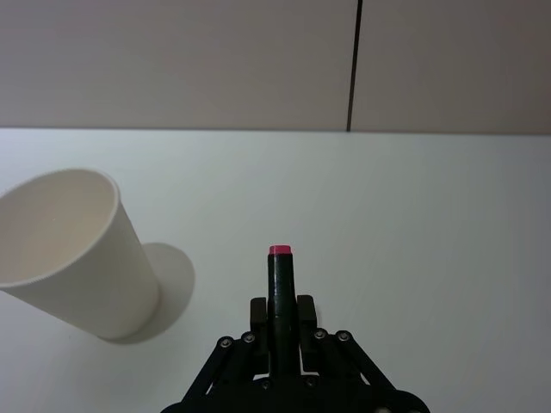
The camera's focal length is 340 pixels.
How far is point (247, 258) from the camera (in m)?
0.305
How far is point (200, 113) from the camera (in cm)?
41.3
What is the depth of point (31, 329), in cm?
27.8
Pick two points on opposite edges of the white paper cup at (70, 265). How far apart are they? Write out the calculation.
Actual span ≈ 12.3 cm
Edges: (34, 179), (100, 336)
Span in pixels = √((100 - 34)² + (336 - 179)²) = 170 px
